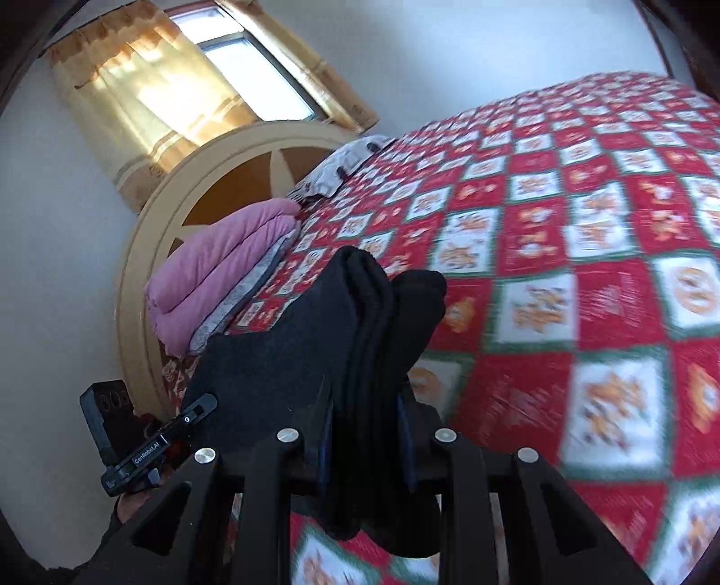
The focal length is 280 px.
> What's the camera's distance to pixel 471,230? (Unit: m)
0.336 m
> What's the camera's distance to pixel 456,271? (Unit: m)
0.299 m
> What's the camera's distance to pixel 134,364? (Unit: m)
0.758 m
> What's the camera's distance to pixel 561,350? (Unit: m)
0.168 m
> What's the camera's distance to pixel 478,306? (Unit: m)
0.247 m
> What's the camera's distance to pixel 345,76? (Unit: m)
1.696 m
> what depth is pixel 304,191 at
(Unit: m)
1.025 m
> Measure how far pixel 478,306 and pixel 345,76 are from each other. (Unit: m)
2.437 m
